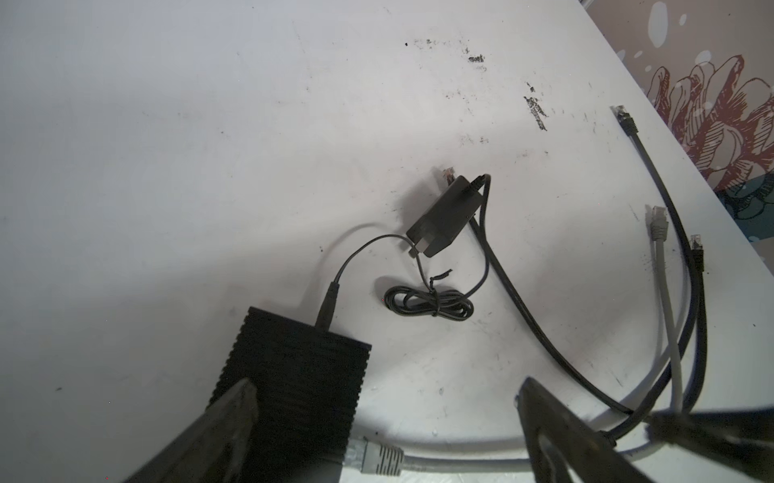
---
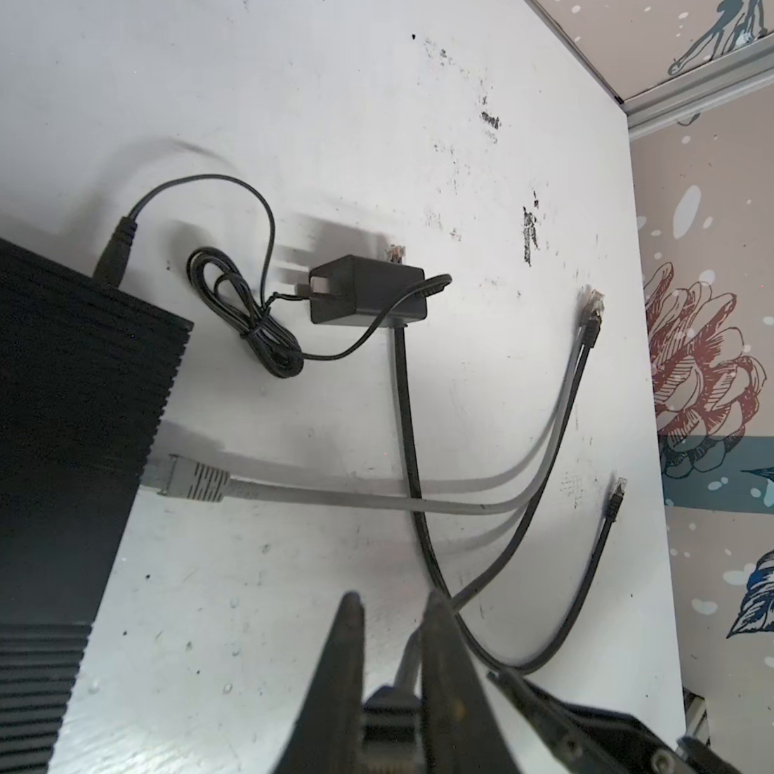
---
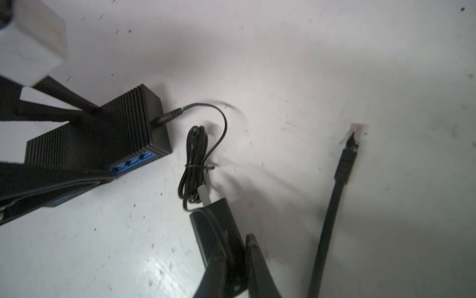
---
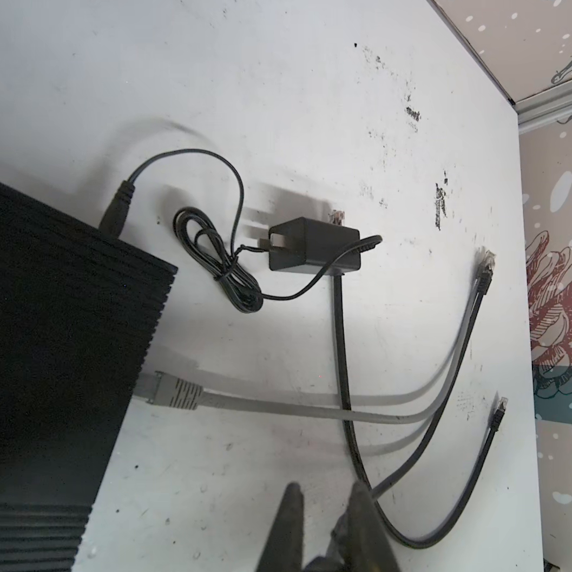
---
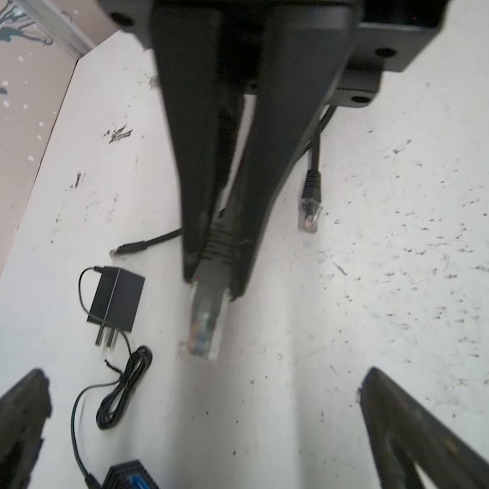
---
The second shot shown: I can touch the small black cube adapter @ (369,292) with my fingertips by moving 1 cm left, 1 cm up and 14 cm forward.
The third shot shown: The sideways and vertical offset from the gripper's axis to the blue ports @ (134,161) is 10 cm left and 1 cm up.
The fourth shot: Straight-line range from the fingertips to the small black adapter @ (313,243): 14 cm.
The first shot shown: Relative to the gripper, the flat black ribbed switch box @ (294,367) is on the left.
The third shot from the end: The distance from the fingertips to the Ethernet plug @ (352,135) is 11 cm.
